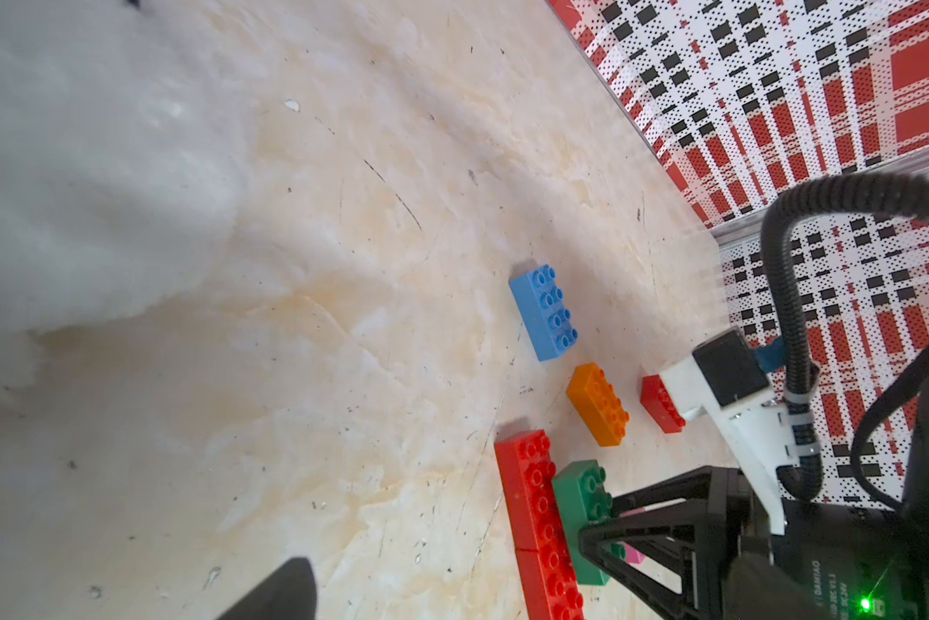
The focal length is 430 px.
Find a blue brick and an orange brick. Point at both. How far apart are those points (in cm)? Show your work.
Blue brick: at (544, 311), depth: about 32.1 cm
Orange brick: at (598, 404), depth: about 35.1 cm
Gap across the image: about 8.3 cm
Depth gap = 35.1 - 32.1 = 3.0 cm
Straight-line distance = sqrt(gap across the image^2 + depth gap^2) = sqrt(8.3^2 + 3.0^2) = 8.8 cm
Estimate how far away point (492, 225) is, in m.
0.32
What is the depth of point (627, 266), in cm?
50.2
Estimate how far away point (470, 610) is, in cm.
23.8
